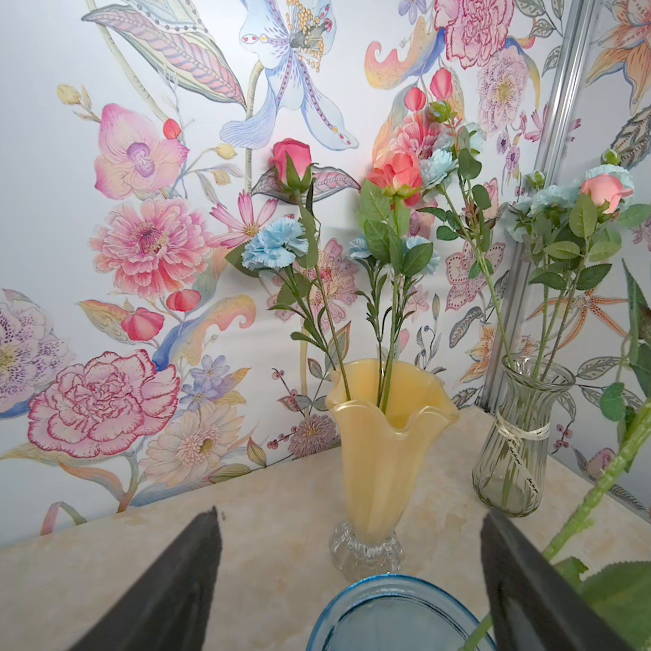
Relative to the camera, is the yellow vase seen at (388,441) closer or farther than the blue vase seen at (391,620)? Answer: farther
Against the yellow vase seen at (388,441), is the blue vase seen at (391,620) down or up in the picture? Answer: down
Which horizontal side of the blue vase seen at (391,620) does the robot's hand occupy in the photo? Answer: left
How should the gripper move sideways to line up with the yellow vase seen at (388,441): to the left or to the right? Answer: right
